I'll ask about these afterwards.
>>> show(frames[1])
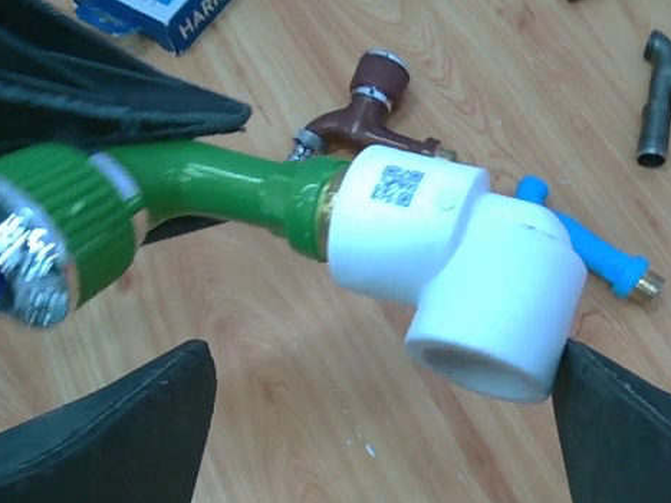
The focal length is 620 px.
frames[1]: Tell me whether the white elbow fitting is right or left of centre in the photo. right
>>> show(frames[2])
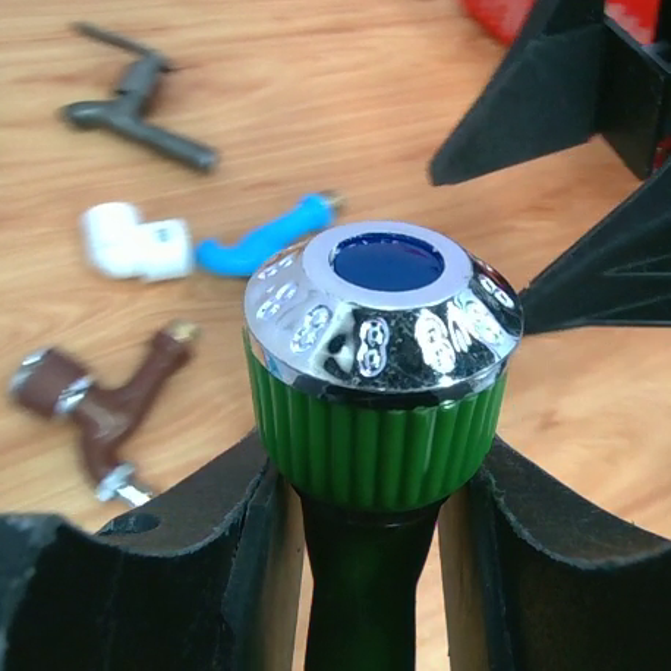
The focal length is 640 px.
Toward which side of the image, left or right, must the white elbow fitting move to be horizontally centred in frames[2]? right
